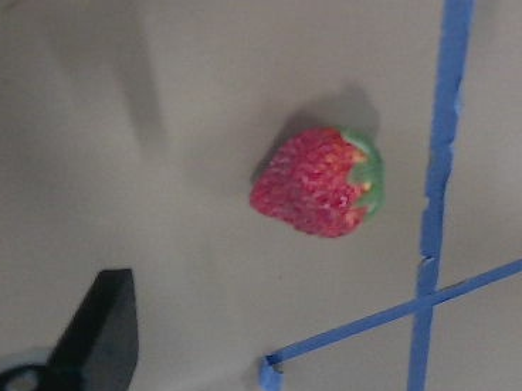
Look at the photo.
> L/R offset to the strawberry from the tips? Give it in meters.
0.002 meters left
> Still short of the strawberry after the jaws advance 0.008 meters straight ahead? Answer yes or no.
yes
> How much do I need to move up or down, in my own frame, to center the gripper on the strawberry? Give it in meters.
0.019 meters up
